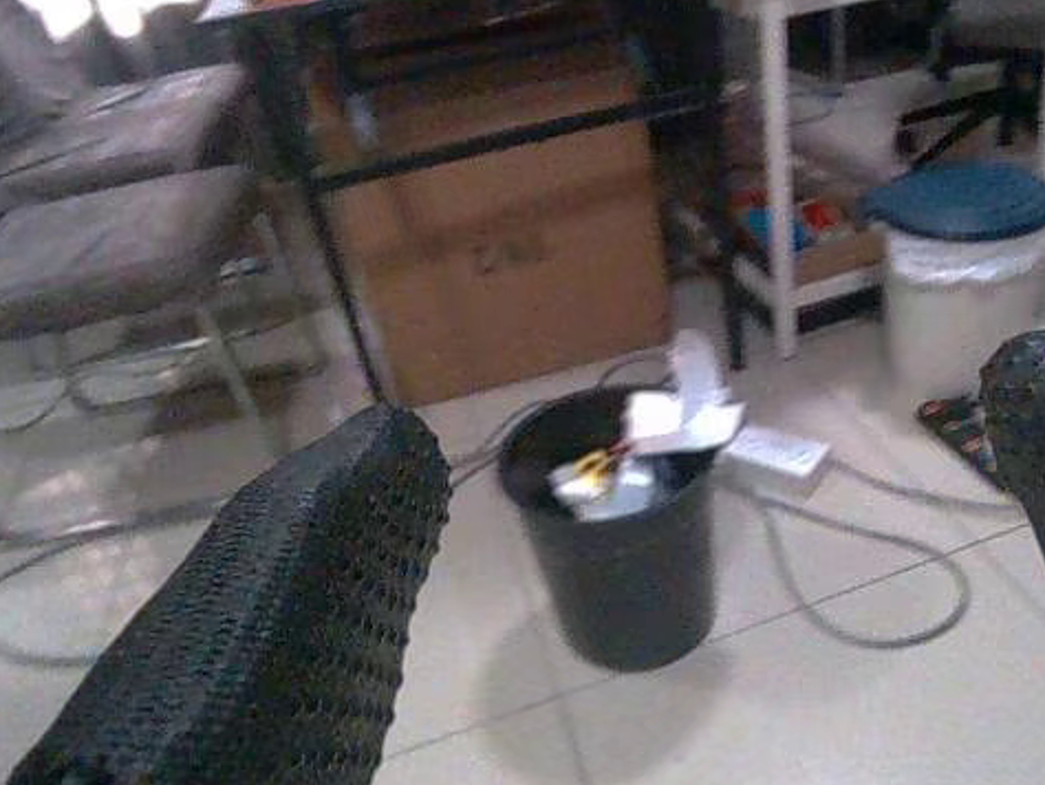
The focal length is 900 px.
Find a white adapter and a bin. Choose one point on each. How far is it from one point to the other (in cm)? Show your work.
White adapter: pixel (772, 461), depth ≈ 126.8 cm
Bin: pixel (631, 578), depth ≈ 94.1 cm
Offset across the image ≈ 21.1 cm
Depth offset = 126.8 - 94.1 = 32.7 cm
Distance = √(offset across the image² + depth offset²) = √(21.1² + 32.7²) = 38.9 cm
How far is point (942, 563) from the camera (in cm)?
111.7
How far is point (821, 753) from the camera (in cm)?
93.0
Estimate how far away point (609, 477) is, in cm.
105.9
